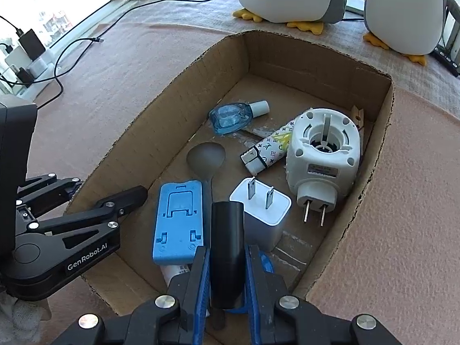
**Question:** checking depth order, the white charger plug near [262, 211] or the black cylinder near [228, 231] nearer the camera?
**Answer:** black cylinder

